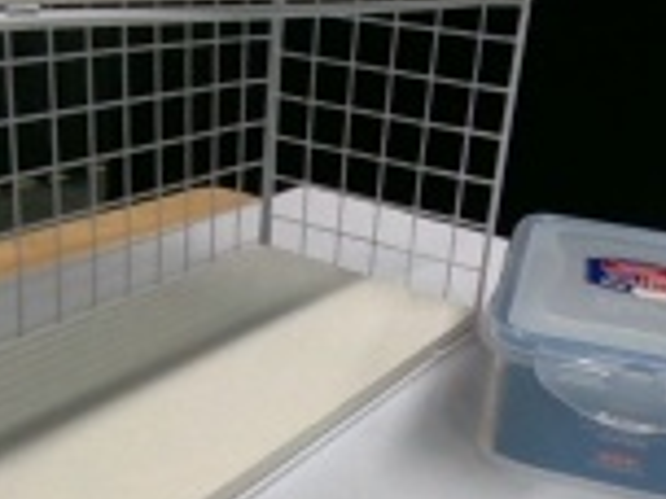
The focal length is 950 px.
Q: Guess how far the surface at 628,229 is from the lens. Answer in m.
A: 0.542
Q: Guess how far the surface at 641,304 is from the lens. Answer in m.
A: 0.432
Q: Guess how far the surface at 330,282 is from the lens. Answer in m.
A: 0.570
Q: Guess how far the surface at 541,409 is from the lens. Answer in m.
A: 0.397
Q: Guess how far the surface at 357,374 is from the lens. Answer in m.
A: 0.460
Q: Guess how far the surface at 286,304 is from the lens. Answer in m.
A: 0.533
